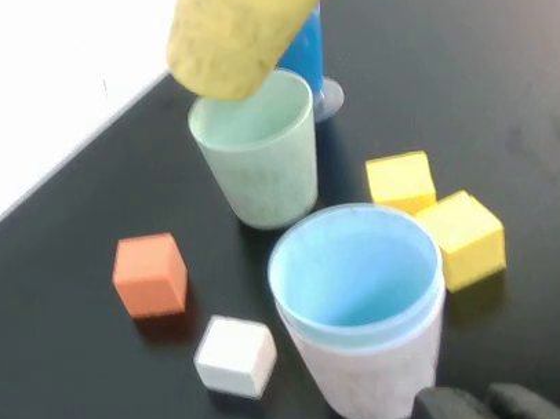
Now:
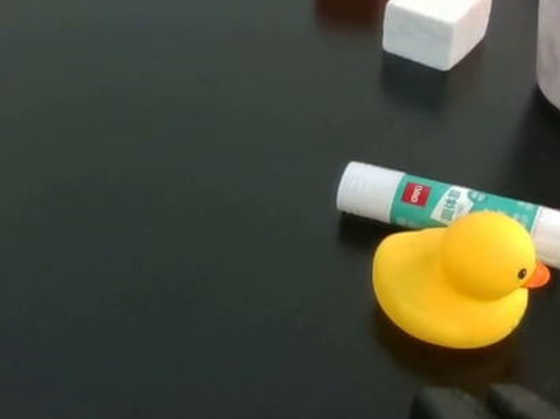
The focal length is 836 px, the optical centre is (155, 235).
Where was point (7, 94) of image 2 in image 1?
out of view
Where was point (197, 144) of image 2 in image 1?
out of view
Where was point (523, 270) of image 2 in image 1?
out of view
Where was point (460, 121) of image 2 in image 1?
out of view
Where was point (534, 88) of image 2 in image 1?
[325, 401]
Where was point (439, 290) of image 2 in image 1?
out of view
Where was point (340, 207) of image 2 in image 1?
out of view
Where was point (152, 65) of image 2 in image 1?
out of view
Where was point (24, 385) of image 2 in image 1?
out of view
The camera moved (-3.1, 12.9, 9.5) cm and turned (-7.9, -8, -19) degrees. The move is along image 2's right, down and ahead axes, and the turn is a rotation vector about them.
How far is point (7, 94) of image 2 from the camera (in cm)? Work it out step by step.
Match in image 1: out of view, so can't triangulate
Estimated depth ≈ 43.1 cm
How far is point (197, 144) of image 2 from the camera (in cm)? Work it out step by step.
Match in image 1: out of view, so can't triangulate
Estimated depth ≈ 37.8 cm
